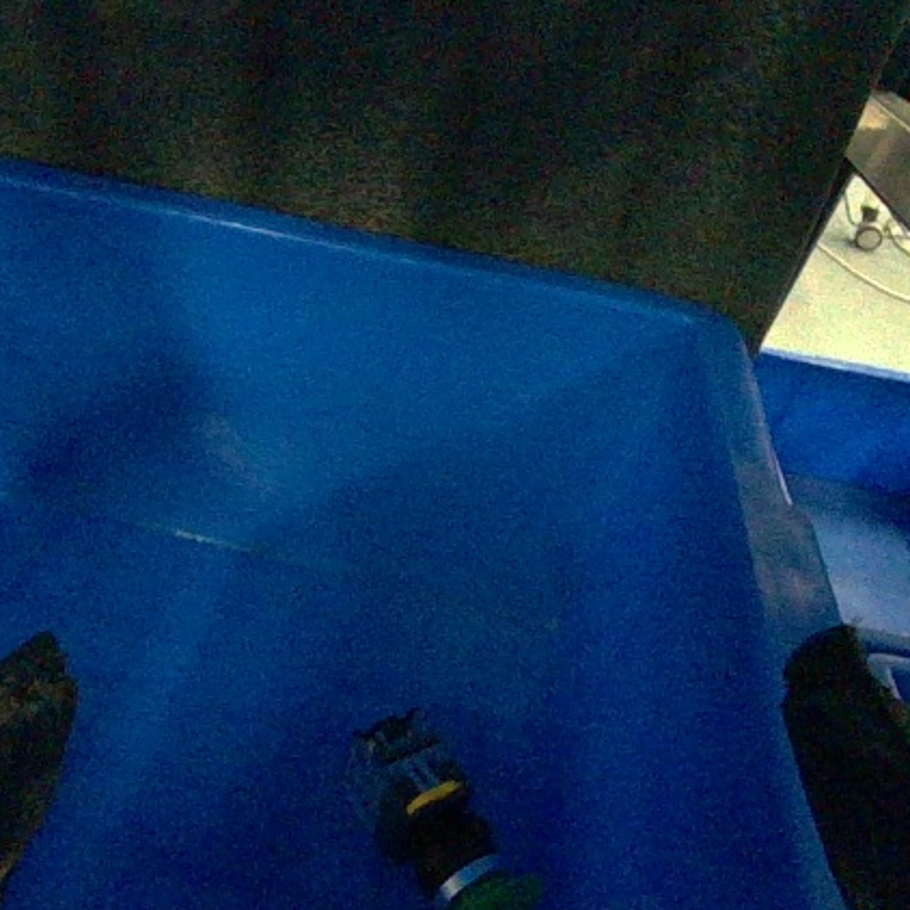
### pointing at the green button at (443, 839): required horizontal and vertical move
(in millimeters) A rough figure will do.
The sideways and vertical offset from the gripper's axis to the green button at (443, 839) is 19 mm right and 176 mm down.

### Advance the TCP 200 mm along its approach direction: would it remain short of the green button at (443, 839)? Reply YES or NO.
NO

